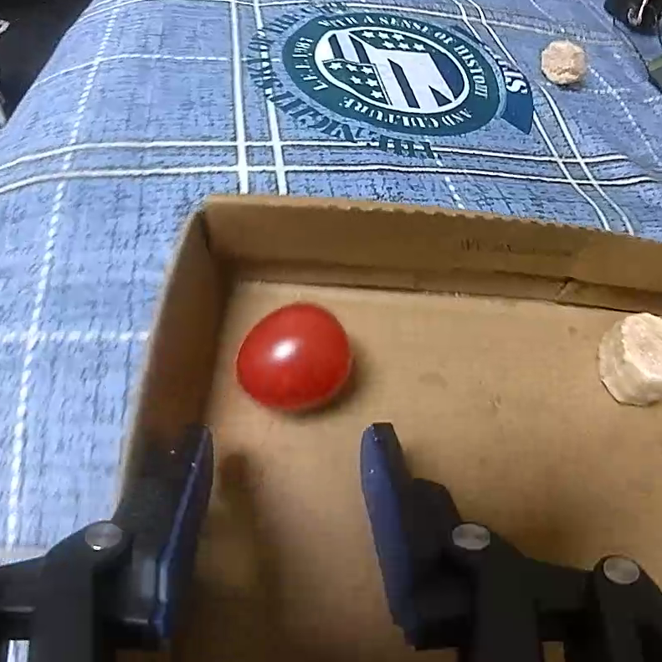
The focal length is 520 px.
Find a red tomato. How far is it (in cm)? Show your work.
Pixel: (294, 361)
Opposite edges: (255, 400), (336, 319)
Size in the image = √((336 − 255)² + (400 − 319)²) = 115 px
Actual size ≈ 3.0 cm
Distance from the camera = focal length × actual size / size in the image = 520 × 3.0 / 115 = 13.6 cm
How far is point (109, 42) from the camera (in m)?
0.237
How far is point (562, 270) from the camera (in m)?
0.156
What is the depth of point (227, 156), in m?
0.198
